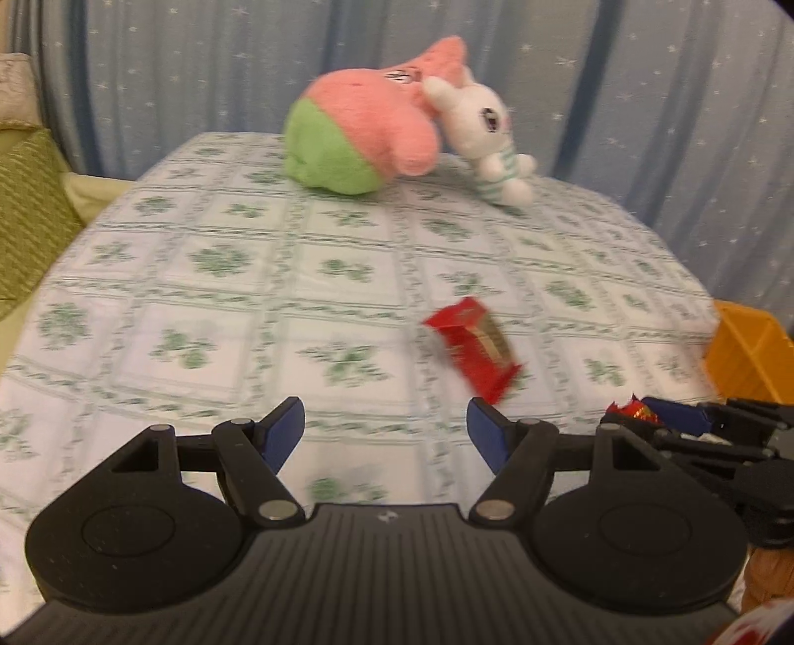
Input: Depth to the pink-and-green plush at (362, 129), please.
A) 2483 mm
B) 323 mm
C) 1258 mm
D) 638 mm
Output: B)
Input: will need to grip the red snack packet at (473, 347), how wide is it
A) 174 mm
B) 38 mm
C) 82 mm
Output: B)
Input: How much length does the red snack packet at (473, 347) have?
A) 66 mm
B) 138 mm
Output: A)
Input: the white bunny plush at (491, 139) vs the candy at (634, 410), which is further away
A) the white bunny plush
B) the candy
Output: A)
